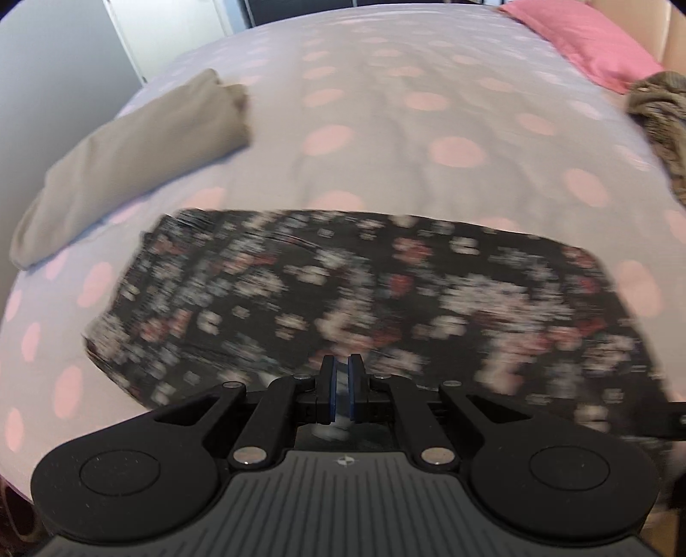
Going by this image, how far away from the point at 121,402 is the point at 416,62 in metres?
0.781

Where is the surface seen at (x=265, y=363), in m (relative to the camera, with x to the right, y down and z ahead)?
(-0.056, 0.054, 0.210)

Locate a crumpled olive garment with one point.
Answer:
[660, 120]

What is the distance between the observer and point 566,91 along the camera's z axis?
1.537 ft

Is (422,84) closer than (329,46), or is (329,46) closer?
(422,84)

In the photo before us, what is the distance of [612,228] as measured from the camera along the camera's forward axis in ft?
0.916

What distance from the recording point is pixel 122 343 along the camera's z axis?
224 mm

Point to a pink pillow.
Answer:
[591, 38]

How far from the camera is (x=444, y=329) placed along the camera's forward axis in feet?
0.702

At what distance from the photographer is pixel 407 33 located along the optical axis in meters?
0.706

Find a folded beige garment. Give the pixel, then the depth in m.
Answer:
(128, 163), 0.369 m

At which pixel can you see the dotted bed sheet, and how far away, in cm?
(407, 128), 40.9 cm

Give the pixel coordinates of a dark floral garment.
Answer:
(343, 300)

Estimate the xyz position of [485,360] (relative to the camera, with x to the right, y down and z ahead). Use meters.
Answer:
(0.094, 0.051, 0.198)

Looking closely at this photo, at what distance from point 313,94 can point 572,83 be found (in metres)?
0.610

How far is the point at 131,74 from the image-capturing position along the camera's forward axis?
1528 mm

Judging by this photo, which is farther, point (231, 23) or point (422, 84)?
point (231, 23)

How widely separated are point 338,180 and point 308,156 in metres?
0.074

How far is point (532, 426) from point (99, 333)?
32.5 centimetres

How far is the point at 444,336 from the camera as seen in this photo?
0.694 ft

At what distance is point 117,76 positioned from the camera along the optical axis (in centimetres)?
140.0

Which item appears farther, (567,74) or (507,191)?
(567,74)
